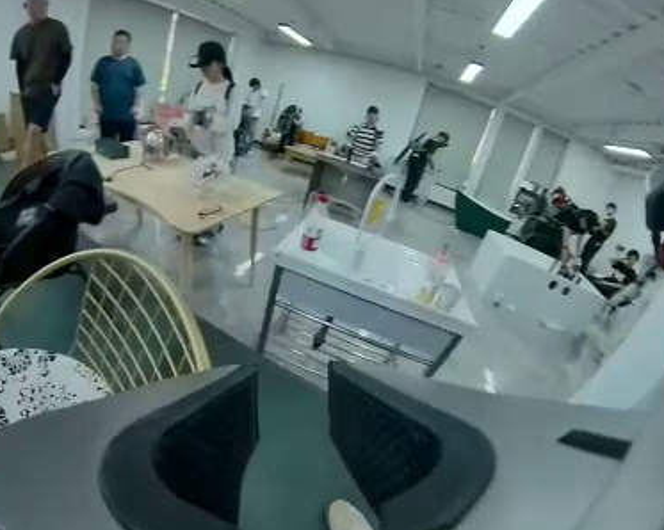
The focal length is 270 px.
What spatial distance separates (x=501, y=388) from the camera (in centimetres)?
180.2

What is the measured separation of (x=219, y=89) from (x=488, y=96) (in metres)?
5.617

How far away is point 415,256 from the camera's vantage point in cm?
118.2

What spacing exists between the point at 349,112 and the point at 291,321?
4989mm

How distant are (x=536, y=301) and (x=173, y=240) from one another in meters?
3.750

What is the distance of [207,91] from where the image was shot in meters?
1.493

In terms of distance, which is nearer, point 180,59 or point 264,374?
point 264,374

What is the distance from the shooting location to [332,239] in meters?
1.068

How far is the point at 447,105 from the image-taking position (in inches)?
193.08

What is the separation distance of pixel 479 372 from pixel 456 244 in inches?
103.26

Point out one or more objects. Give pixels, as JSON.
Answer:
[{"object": "chair", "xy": [15, 385]}]

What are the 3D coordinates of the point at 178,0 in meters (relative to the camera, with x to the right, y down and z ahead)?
(-2.447, -4.446, 2.792)

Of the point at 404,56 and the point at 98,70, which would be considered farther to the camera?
the point at 404,56

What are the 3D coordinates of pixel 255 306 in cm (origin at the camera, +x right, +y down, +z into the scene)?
(-51.2, 29.1, 177.0)

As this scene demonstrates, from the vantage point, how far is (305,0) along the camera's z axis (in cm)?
287.5

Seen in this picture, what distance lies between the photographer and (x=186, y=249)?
3.488 feet

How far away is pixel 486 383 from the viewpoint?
1.814 m

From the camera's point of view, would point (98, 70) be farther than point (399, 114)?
No
